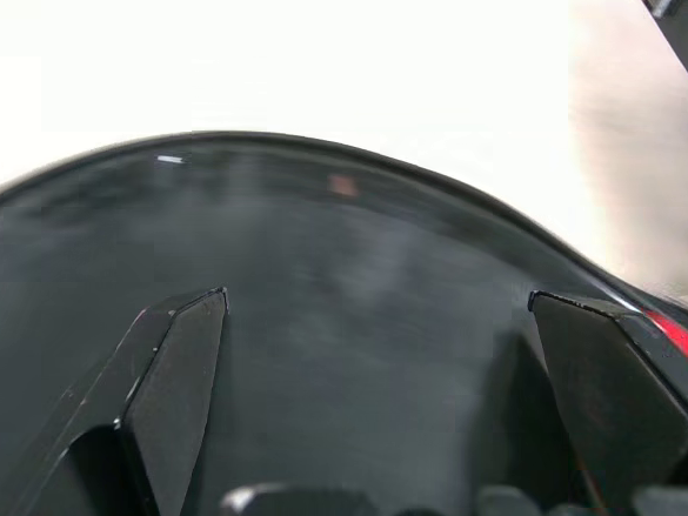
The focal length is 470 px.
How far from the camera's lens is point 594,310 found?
81 millimetres

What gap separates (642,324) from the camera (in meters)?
0.074

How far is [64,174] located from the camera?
12.9 cm

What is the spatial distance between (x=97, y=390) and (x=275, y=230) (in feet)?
0.240

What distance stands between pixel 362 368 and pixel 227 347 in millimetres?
31

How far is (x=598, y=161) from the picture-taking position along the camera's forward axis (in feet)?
0.601

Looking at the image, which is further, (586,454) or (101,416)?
(586,454)

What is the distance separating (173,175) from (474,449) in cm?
10.8

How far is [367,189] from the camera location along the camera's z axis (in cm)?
13.9

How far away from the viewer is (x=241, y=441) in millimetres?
90

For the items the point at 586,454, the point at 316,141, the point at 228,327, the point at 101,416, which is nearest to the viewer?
the point at 101,416

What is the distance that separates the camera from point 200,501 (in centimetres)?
8.2

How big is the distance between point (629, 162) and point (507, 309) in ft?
0.370

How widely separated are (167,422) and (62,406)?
0.014 meters

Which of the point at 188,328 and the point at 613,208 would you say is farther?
the point at 613,208

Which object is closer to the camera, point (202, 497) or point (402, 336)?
point (202, 497)

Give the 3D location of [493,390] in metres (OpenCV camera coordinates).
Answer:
(0.033, 0.029, 0.101)

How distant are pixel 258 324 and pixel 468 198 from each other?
0.072 meters

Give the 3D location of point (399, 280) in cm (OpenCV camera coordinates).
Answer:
(1.4, 0.6, 12.0)

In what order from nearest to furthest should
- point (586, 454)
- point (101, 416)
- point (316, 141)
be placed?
point (101, 416) < point (586, 454) < point (316, 141)

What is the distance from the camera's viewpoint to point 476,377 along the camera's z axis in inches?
4.08

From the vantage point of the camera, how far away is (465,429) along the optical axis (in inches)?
3.75

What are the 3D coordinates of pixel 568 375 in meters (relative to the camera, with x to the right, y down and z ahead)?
(0.043, 0.022, 0.087)
